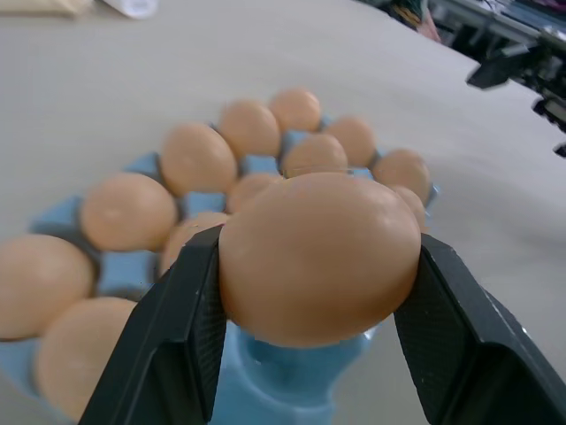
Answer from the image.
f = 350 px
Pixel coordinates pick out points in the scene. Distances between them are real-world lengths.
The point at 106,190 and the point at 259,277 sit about 10 centimetres from each other.
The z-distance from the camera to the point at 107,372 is 6 centimetres.
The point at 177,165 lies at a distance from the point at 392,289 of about 13 centimetres.
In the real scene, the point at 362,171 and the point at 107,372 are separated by 20 centimetres, point to point.
